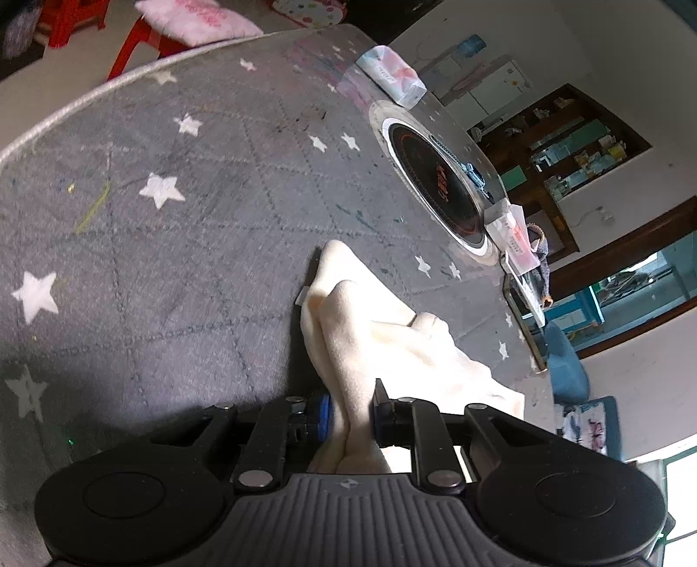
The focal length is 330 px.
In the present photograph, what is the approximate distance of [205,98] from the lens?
0.19m

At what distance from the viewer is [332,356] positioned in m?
0.14

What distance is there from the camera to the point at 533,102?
11.456ft

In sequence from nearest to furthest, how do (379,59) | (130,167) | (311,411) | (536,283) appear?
(311,411) < (130,167) < (379,59) < (536,283)

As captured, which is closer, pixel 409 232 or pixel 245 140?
pixel 245 140

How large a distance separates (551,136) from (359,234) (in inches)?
189.19

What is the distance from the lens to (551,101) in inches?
130.56

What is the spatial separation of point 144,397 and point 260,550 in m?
0.10

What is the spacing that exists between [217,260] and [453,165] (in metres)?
0.55

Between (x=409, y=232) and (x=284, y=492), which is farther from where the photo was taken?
(x=409, y=232)

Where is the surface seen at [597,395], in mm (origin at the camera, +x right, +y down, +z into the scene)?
(1573, 562, 1563)

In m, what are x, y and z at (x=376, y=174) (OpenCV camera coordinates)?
(0.027, -0.138, 0.318)

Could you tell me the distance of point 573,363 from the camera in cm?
131.2

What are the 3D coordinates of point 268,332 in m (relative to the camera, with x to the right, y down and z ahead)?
(-0.042, 0.013, 0.163)

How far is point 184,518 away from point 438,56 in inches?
198.94

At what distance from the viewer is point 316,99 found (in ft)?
1.01

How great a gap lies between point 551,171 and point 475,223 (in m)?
3.41

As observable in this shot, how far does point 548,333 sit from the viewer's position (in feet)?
4.23

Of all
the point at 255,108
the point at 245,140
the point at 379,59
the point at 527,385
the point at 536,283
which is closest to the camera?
the point at 245,140

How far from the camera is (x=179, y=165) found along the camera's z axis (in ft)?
0.52

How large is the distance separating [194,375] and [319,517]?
0.10 m

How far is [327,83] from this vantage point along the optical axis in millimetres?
347

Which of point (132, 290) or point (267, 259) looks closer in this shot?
point (132, 290)
